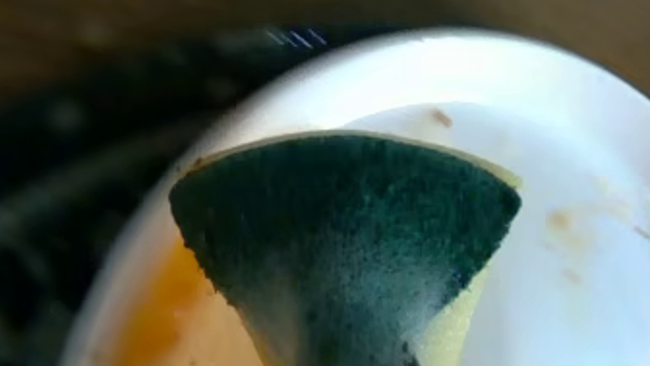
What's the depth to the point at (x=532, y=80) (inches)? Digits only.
6.0
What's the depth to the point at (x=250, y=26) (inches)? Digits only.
5.9
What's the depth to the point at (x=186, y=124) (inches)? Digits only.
5.5
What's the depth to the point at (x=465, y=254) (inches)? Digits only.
3.2
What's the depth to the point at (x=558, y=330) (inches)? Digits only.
6.4
